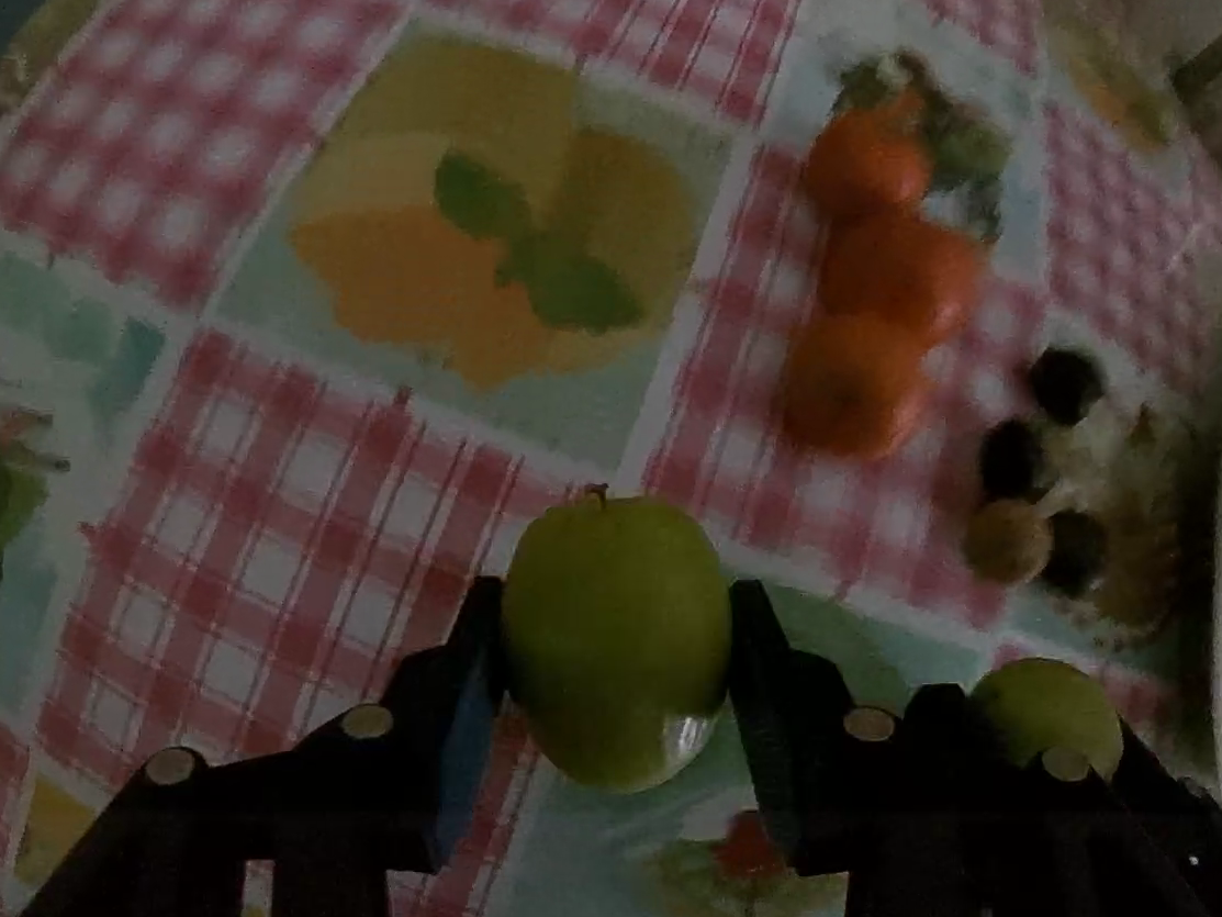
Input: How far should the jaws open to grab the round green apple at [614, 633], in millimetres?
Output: My estimate is 37mm.
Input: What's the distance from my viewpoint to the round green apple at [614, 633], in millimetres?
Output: The camera is 99mm from the round green apple at [614, 633].
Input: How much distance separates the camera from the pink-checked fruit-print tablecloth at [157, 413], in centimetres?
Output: I'd estimate 14.5cm.
